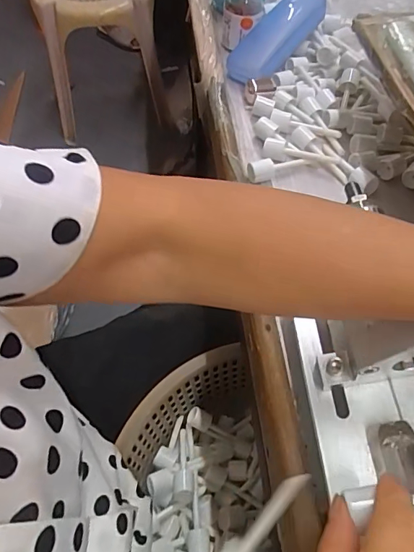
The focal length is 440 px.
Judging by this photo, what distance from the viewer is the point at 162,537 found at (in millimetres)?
456

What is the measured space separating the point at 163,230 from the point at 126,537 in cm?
20.3

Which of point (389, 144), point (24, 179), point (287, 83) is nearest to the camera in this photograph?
point (24, 179)

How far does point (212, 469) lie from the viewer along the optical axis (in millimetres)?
503

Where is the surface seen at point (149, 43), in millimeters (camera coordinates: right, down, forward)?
(-173, -718, 1304)

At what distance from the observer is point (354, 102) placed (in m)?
0.478

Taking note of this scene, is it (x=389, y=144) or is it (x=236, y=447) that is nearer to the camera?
(x=389, y=144)

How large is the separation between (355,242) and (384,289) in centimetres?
2.5

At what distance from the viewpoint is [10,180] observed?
16.9 centimetres

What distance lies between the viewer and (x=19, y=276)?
0.182 meters

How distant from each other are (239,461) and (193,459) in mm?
54

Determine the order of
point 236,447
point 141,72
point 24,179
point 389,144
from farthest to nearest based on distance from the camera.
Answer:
1. point 141,72
2. point 236,447
3. point 389,144
4. point 24,179

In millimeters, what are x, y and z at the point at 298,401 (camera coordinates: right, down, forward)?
(65, 86, 314)

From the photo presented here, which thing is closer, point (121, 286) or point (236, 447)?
point (121, 286)

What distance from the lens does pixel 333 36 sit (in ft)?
1.636

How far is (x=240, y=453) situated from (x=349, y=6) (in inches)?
21.62

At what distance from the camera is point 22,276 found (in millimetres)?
182

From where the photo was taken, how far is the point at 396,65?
34.3 centimetres

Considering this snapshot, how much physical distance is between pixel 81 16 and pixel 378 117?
3.437 ft

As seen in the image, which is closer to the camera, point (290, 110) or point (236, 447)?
point (290, 110)

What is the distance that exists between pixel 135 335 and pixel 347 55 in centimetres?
39.8

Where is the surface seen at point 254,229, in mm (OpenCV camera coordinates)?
(23, -22, 202)

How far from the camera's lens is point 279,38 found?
481mm
